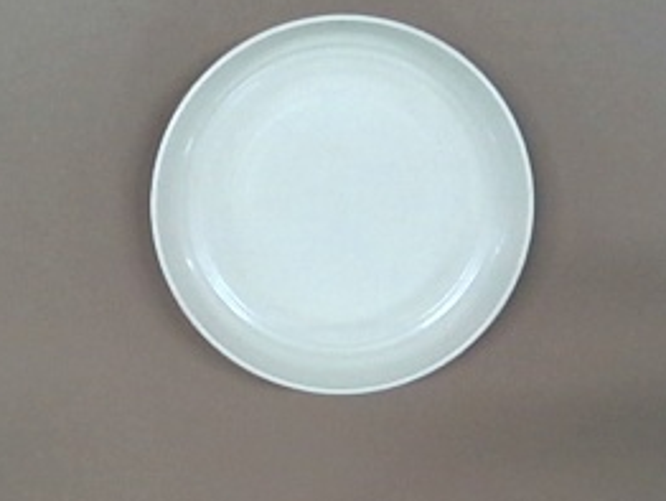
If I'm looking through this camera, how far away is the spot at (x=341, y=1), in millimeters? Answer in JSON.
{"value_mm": 516}
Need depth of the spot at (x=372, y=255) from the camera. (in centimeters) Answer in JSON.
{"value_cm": 53.8}
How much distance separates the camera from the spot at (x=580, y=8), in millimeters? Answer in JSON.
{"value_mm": 519}
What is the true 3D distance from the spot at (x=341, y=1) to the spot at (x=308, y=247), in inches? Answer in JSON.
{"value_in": 5.1}
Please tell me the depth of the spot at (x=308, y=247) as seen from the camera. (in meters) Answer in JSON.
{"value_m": 0.536}
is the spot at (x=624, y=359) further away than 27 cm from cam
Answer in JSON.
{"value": true}
